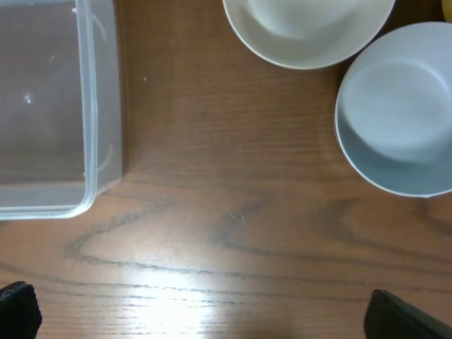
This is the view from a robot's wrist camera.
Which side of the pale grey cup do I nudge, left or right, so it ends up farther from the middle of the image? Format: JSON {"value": "left"}
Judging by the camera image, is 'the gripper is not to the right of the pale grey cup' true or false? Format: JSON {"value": "true"}
